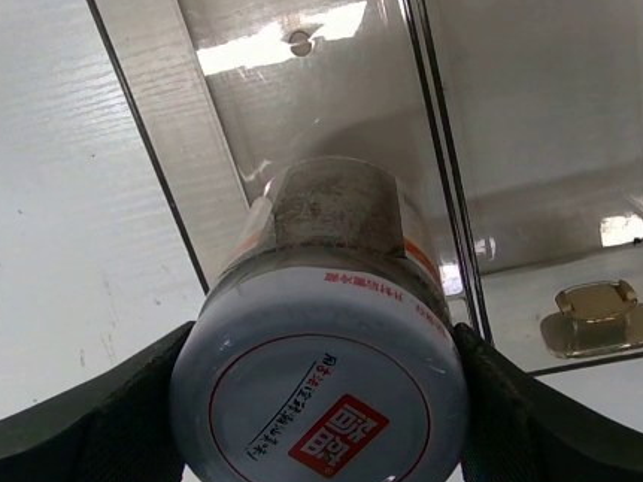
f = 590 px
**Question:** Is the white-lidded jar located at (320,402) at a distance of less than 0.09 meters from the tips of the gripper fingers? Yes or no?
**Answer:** yes

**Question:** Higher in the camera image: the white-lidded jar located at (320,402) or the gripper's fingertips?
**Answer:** the gripper's fingertips

